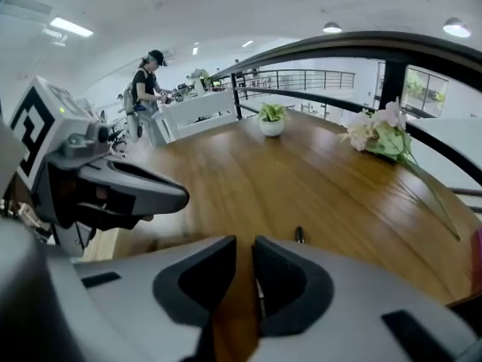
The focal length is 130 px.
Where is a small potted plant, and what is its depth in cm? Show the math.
Pixel: (272, 114)
Edge pixels: (271, 136), (273, 105)
Size in the image = √((273 − 271)² + (136 − 105)²) = 31 px
Actual size ≈ 7.7 cm
Distance from the camera = focal length × actual size / size in the image = 130 × 7.7 / 31 = 32.3 cm
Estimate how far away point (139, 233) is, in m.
0.16
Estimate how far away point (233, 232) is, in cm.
15.3
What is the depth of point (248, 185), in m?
0.21
